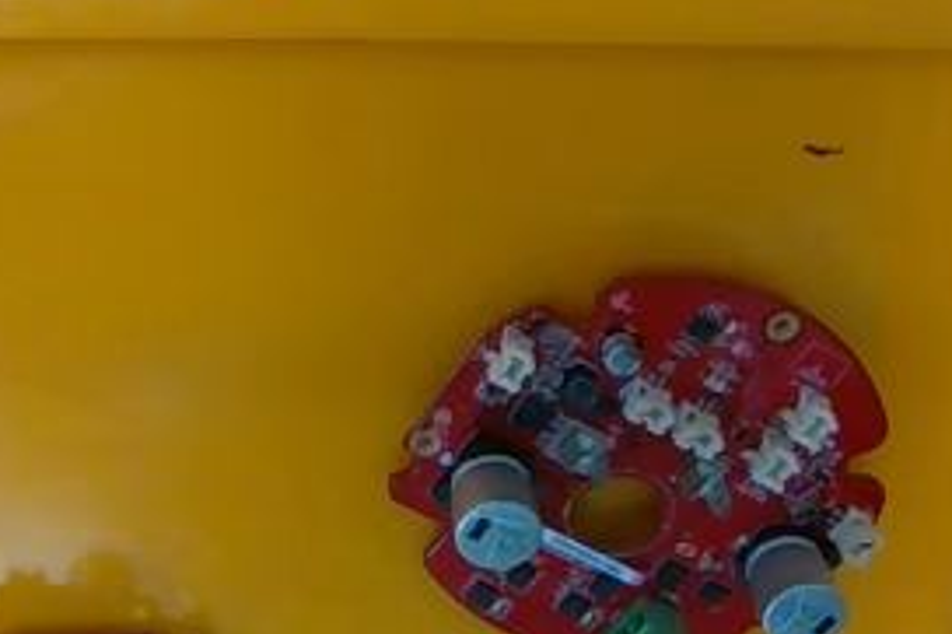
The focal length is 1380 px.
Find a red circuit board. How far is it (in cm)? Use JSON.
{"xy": [747, 362], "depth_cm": 25.3}
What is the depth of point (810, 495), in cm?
26.5
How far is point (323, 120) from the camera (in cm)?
24.7
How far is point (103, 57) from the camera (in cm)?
24.1
